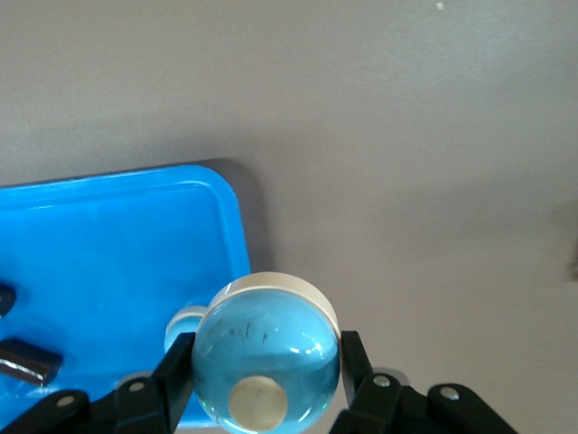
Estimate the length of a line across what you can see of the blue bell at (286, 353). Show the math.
Physical size ≈ 5.6 cm
Opposite edges: (192, 353), (340, 353)
Size in pixels = 340 − 192 = 148 px
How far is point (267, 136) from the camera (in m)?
0.291
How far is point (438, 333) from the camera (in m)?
0.338
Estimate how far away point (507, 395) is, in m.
0.356
